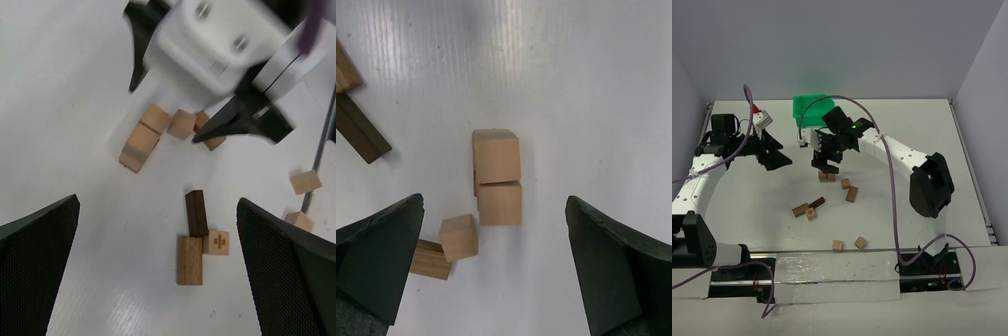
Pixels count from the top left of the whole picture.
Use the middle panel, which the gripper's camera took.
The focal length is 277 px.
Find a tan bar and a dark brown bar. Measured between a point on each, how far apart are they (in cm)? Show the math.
Tan bar: at (429, 260), depth ≈ 26.5 cm
Dark brown bar: at (353, 128), depth ≈ 21.6 cm
Difference across the image ≈ 13.0 cm
Depth difference = 26.5 − 21.6 = 4.9 cm
Total distance = √(difference across the image² + depth difference²) = √(13.0² + 4.9²) = 13.9 cm
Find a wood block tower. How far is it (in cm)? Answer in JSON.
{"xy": [498, 161], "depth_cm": 18.5}
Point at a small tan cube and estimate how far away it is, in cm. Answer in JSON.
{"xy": [459, 238], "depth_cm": 24.6}
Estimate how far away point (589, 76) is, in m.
0.25
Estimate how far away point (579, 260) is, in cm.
12.5
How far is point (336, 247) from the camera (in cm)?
7.7
